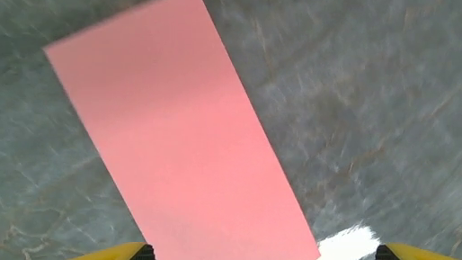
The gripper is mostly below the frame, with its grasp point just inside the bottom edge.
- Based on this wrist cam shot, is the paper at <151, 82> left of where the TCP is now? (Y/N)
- Y
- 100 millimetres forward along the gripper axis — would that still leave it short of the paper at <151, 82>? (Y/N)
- Y
